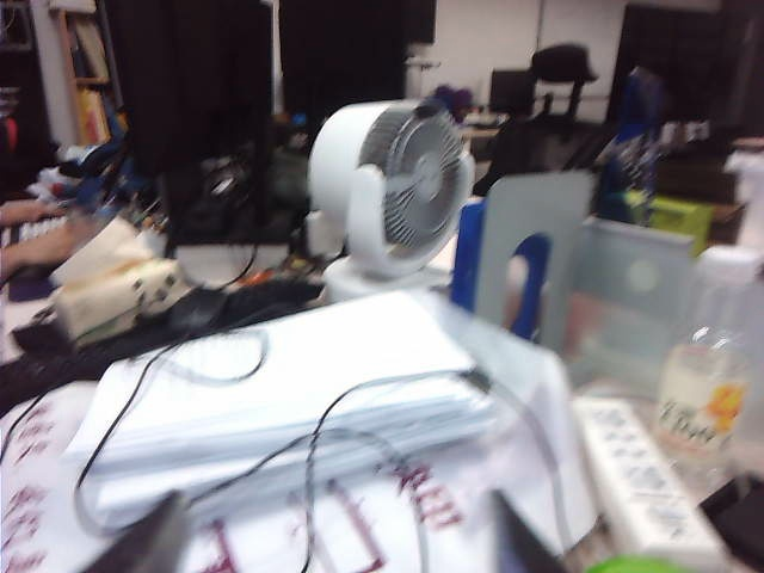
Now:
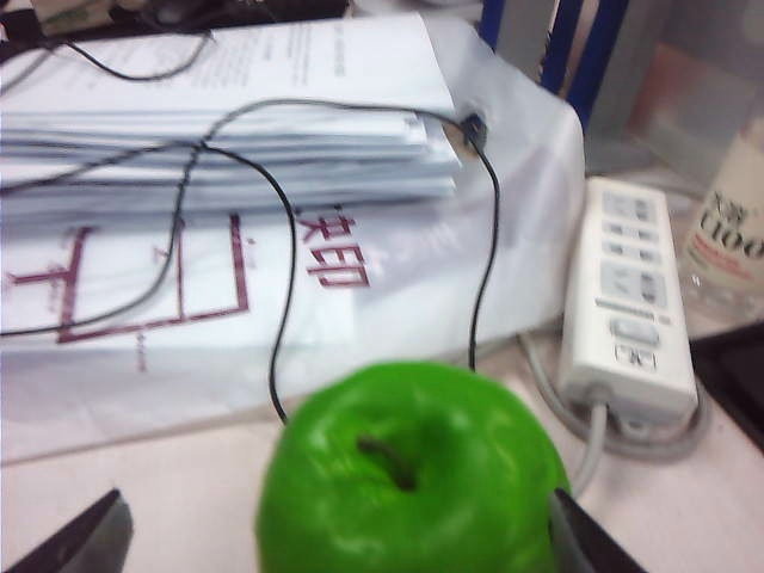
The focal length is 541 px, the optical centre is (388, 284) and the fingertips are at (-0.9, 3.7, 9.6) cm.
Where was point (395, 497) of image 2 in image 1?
out of view
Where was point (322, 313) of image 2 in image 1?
[446, 553]
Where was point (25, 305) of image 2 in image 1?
out of view
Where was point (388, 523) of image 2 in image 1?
out of view
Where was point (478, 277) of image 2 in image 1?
[546, 494]
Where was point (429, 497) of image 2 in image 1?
out of view
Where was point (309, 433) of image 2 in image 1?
out of view
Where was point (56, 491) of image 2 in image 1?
out of view
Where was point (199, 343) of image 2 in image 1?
out of view
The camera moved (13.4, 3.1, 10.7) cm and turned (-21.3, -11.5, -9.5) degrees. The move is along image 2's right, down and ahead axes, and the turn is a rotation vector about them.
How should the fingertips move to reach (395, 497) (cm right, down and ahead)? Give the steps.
Match in image 1: out of view, so can't triangulate
Depth ≈ 12.1 cm
Right of the camera = (x − centre x) × depth ÷ focal length = (395 − 388) × 12.1 ÷ 541 = 0.2 cm
Down from the camera = (y − centre y) × depth ÷ focal length = (497 − 284) × 12.1 ÷ 541 = 4.8 cm
Offset = (right, down, depth) − fingertips = (0.2, 4.8, 12.1) − (-0.9, 3.7, 9.6) = (1.1, 1.1, 2.5) cm
If I closed now, would that point be between the fingertips? no
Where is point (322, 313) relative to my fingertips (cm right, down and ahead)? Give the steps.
Match in image 1: (446, 553)
Lens distortion: small
Without the rotation = (446, 553) rotated by (21.3, 11.5, 9.5) degrees = (521, 352)
Parallax in x = 521 − 322 = 199 px
Pixels from centre = 521 − 388 = 133 px
Depth = (focal length × move right − pixels from centre × move ahead) ÷ parallax = (541 × 13.4 − 133 × 10.7) ÷ 199 = (7249.4 − 1423.1) ÷ 199 = 5826.3 ÷ 199 = 29.3 cm
Right of the camera = (x − centre x) × depth ÷ focal length = (322 − 388) × 29.3 ÷ 541 = -3.6 cm
Down from the camera = (y − centre y) × depth ÷ focal length = (313 − 284) × 29.3 ÷ 541 = 1.6 cm
Offset = (right, down, depth) − fingertips = (-3.6, 1.6, 29.3) − (-0.9, 3.7, 9.6) = (-2.7, -2.1, 19.7) cm
If I closed now, would that point be between the fingertips? no
